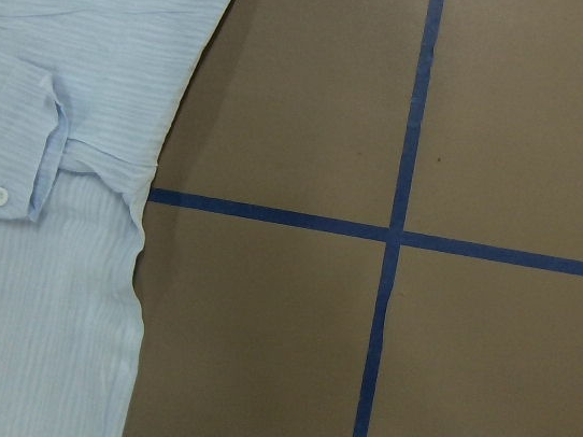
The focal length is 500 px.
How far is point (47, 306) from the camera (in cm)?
33.4
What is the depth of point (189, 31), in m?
0.33
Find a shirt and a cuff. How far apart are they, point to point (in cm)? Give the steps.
Shirt: pixel (109, 6), depth: about 33.9 cm
Cuff: pixel (29, 127), depth: about 33.4 cm
Offset across the image: about 9.7 cm
Depth offset = 33.9 - 33.4 = 0.5 cm
Distance = sqrt(offset across the image^2 + depth offset^2) = sqrt(9.7^2 + 0.5^2) = 9.7 cm
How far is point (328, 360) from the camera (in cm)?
33.4
